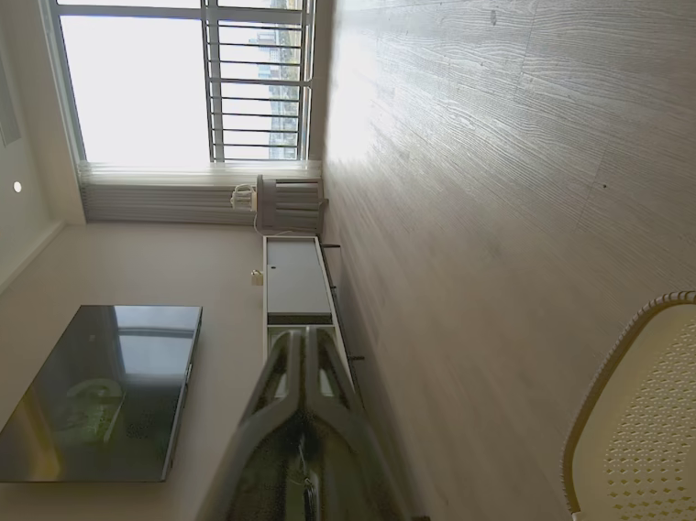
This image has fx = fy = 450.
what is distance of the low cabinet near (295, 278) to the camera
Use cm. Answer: 240.7 cm
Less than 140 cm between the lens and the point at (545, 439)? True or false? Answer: True
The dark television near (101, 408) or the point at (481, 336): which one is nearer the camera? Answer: The point at (481, 336)
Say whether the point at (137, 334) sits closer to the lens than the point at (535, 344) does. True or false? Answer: False
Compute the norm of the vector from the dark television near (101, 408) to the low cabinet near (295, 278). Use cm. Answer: 113.1 cm
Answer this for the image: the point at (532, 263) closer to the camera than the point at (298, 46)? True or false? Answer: True
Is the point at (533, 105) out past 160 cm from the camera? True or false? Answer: False
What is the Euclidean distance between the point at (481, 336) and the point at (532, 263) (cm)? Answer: 26.9 cm
